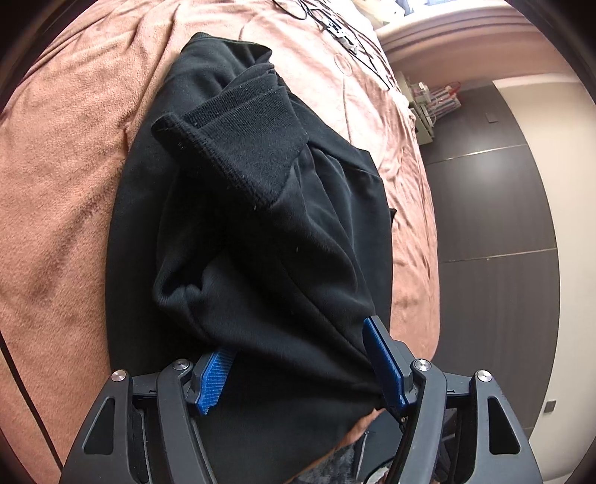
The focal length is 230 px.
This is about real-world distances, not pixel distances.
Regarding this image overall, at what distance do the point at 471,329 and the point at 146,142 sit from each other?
4.792ft

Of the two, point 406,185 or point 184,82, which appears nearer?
point 184,82

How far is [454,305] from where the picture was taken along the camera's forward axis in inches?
42.90

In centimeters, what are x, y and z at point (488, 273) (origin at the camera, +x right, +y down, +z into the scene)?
(106.5, 8.5, 96.9)

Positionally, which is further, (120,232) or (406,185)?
(406,185)

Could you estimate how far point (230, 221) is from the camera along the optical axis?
92 millimetres

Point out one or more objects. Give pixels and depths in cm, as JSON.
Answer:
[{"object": "garment", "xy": [261, 222], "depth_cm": 9.0}]

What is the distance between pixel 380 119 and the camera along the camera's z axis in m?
0.39

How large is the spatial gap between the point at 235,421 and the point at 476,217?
4.869 ft

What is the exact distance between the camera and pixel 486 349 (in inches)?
35.22

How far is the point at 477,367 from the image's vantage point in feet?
2.97

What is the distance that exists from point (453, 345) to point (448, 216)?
772mm

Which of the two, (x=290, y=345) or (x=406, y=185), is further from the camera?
(x=406, y=185)

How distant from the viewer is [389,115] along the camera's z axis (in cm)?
40.4

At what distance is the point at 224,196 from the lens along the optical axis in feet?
0.27

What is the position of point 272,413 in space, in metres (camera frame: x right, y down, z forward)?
(-0.016, 0.092, 0.114)

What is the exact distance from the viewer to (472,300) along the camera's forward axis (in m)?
1.01

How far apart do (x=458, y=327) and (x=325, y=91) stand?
133.2cm
